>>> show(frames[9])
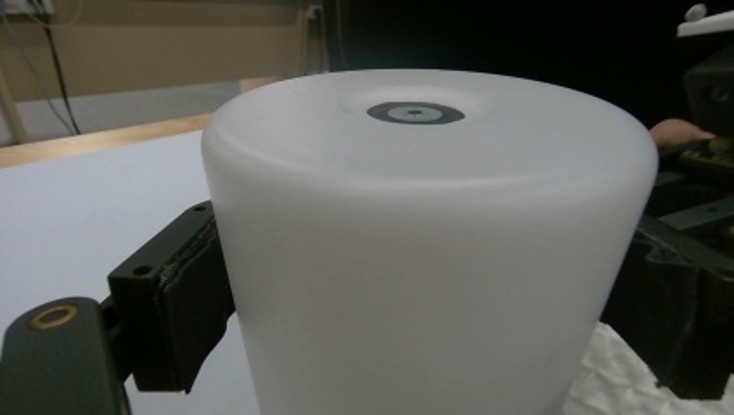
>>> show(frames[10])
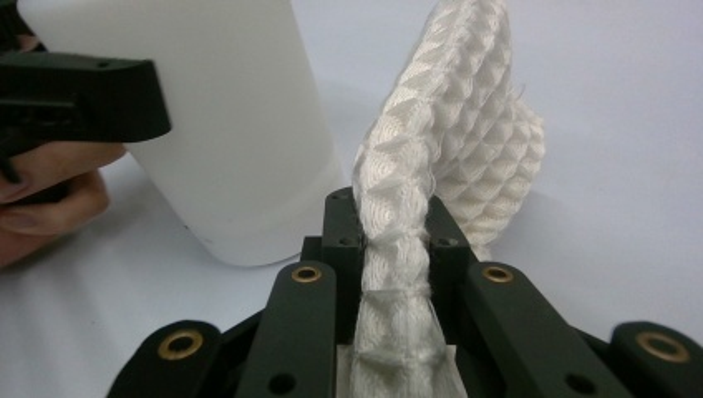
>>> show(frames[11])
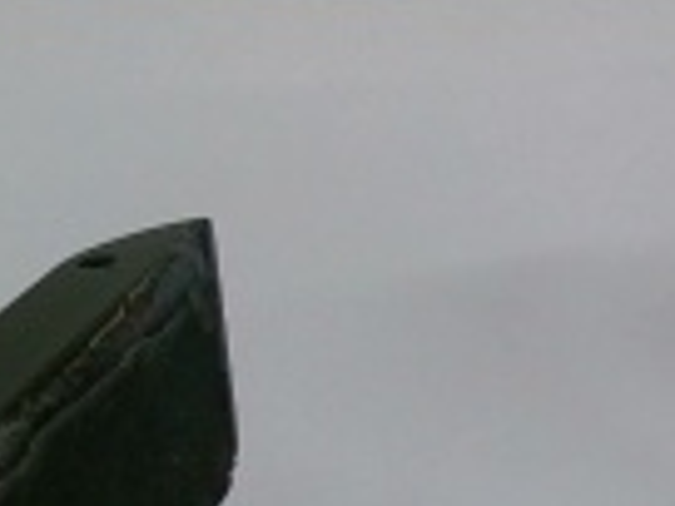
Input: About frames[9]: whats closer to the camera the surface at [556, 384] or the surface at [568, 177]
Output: The surface at [568, 177]
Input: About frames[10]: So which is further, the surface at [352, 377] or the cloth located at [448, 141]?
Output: The cloth located at [448, 141]
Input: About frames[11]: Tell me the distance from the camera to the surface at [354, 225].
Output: ~299mm
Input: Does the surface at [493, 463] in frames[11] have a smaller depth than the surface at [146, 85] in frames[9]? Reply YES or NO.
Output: YES
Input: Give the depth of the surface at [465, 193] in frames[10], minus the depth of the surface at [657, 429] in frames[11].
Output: -108mm
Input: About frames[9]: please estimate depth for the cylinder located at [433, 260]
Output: ~48mm
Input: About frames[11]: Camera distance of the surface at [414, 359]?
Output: ~257mm
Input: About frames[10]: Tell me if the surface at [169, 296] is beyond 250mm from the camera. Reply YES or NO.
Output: NO
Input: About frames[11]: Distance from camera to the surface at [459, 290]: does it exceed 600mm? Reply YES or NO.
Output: NO
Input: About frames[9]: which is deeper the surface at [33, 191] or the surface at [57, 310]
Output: The surface at [33, 191]
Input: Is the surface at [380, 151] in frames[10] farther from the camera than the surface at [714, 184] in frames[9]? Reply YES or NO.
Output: NO
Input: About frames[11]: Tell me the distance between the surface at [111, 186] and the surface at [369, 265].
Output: ~73mm
